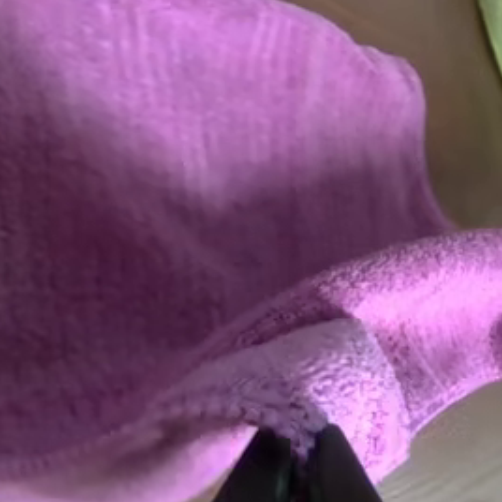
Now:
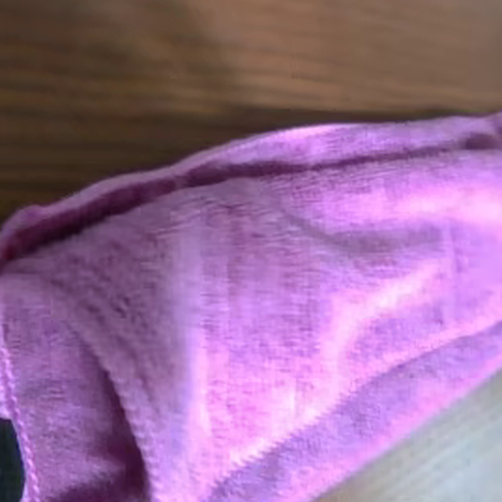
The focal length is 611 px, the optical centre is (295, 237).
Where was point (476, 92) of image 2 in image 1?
[344, 8]
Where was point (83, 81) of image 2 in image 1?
out of view
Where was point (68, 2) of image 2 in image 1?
out of view
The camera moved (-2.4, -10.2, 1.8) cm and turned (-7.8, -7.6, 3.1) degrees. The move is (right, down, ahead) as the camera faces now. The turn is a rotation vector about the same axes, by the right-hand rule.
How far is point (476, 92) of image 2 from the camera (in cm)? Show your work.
Same point in image 1: (344, 8)
Lens distortion: small
Corrected for the turn = (344, 8) rotated by (7.8, 7.6, -3.1) degrees = (417, -103)
Parallax in y = -103 - 92 = -195 px
Pixels from centre = -103 - 237 = -340 px
Depth = (focal length × move down - pixels from centre × move ahead) / parallax = (611 × (-10.2) - (-340) × 1.8) / (-195) = (-6232.2 - (-612)) / (-195) = -5620.2 / (-195) = 28.8 cm
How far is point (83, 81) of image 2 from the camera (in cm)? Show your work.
Same point in image 1: out of view, so can't triangulate
Depth by eye ≈ 15.4 cm
